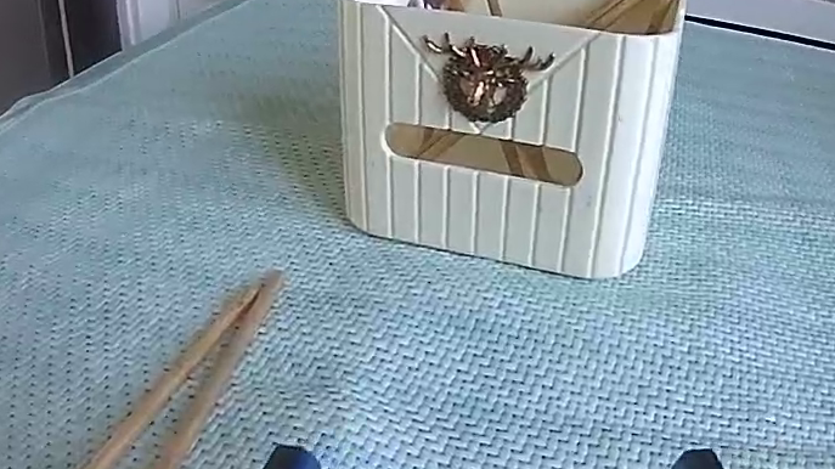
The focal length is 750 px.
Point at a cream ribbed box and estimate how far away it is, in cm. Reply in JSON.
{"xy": [511, 139], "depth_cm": 33.7}
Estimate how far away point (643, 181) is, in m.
0.343
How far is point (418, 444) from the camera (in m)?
0.271
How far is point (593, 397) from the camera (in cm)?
30.0
